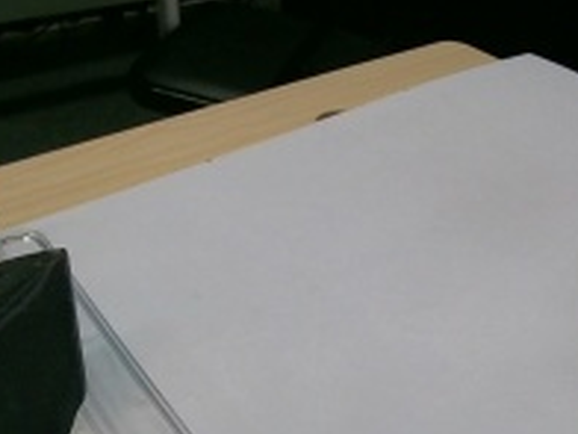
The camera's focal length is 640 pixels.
**What's the depth of the surface at (358, 326) in this frame? No need to be exact.**
34 centimetres

**Is the surface at (305, 69) or the surface at (148, 101) the nearer one?**
the surface at (305, 69)

**the surface at (263, 290) vs the surface at (319, 42), which is further away**
the surface at (319, 42)

